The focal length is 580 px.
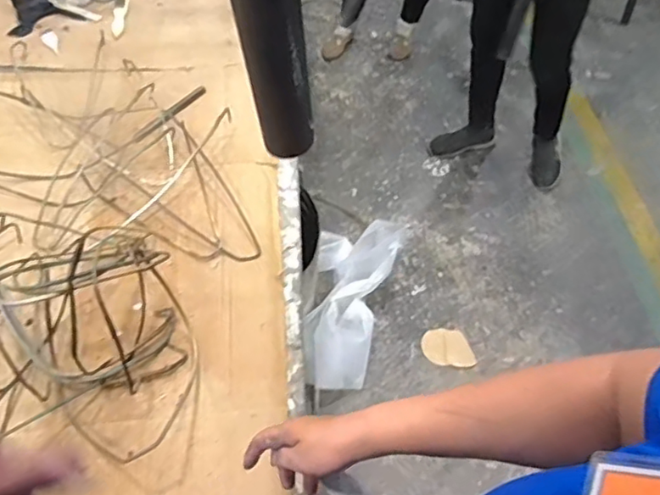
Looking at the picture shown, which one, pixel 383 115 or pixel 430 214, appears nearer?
pixel 430 214

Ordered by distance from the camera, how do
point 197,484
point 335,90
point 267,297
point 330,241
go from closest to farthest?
point 197,484 < point 267,297 < point 330,241 < point 335,90

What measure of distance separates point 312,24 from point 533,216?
1315 millimetres

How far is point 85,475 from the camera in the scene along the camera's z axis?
2.637 feet

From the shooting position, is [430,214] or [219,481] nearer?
[219,481]

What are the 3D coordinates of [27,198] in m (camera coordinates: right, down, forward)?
(-0.579, -0.093, 1.110)

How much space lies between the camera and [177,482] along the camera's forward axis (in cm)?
80.9

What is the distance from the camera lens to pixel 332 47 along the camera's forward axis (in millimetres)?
2590

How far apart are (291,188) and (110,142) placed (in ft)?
1.261

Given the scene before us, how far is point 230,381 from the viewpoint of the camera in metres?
0.897

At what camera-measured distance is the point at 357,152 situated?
2.199 m

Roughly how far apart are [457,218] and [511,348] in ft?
1.695

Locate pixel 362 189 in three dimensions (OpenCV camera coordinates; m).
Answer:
(0.118, -0.209, 2.090)

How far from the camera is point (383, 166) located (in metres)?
2.172

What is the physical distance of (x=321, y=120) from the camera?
7.530ft

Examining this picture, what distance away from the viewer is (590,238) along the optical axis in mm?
2021

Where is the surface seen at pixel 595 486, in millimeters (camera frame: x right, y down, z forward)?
(114, 103, 250)

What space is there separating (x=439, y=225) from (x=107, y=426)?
140.0 cm

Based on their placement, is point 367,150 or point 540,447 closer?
point 540,447

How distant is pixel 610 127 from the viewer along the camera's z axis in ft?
7.758

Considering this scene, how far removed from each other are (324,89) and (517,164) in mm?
852

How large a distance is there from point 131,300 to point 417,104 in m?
1.716

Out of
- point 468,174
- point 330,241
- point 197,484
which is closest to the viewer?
point 197,484
